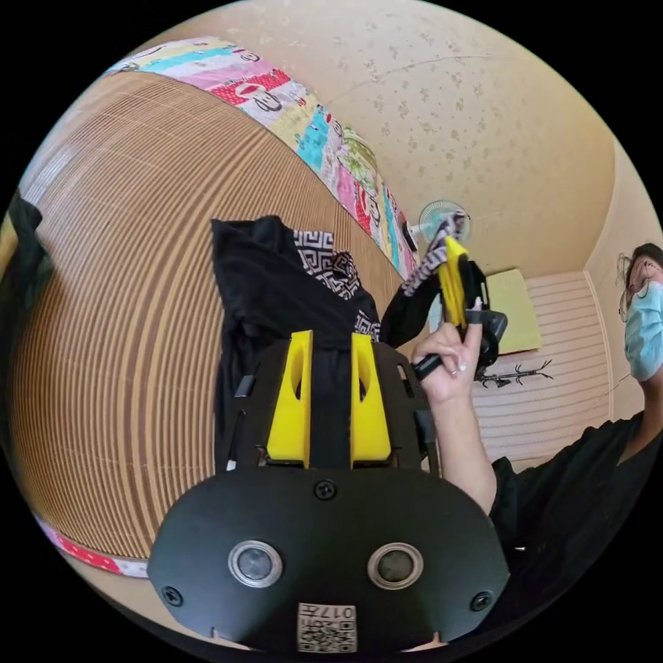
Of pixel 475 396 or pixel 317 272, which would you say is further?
pixel 475 396

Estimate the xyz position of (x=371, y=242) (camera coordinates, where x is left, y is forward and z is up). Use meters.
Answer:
(-0.147, 0.695, 0.373)

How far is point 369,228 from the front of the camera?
2.395 ft

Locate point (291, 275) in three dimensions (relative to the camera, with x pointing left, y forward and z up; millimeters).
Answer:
(72, 317, 108)

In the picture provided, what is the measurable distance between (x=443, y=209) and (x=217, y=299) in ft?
4.699

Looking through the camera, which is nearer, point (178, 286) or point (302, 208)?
point (178, 286)

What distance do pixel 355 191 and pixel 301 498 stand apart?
0.918 metres

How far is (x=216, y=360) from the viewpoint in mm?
208

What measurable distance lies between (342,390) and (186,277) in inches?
13.30

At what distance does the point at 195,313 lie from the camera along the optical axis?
19.4 centimetres

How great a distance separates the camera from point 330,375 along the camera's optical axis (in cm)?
37.4

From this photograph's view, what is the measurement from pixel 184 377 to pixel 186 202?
229mm

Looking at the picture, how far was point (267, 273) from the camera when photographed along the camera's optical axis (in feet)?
0.898

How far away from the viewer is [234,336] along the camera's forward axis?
0.217 metres

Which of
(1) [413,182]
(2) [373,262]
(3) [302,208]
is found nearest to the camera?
(3) [302,208]

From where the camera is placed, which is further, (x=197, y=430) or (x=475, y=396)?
(x=475, y=396)

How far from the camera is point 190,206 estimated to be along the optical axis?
0.182 m

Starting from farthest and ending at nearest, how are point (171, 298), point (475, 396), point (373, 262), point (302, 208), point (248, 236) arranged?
point (475, 396) → point (373, 262) → point (302, 208) → point (248, 236) → point (171, 298)

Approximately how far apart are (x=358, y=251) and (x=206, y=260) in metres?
0.487

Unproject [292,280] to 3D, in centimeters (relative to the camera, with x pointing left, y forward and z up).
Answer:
(7.1, 31.7, 10.0)

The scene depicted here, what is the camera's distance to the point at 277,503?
42mm

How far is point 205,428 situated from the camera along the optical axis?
0.182 meters

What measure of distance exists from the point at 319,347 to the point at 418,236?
4.664ft
